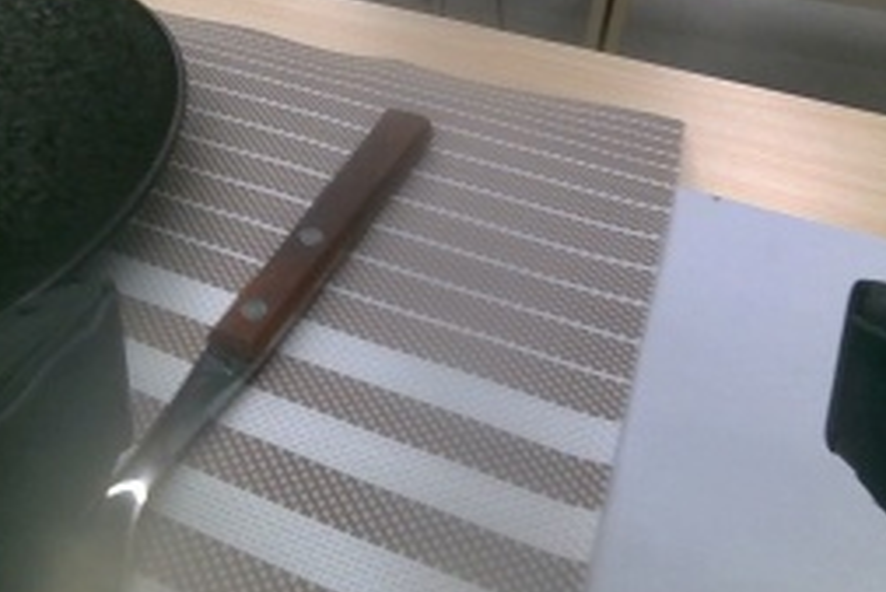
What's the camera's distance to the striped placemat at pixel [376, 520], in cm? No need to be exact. Maybe 15 cm.
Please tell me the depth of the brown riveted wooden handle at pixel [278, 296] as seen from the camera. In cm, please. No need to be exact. 18 cm, roughly.
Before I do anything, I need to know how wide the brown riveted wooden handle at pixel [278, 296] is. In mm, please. About 15 mm, judging by the image.
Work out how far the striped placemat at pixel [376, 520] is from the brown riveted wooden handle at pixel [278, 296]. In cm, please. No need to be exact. Around 6 cm, point to point.
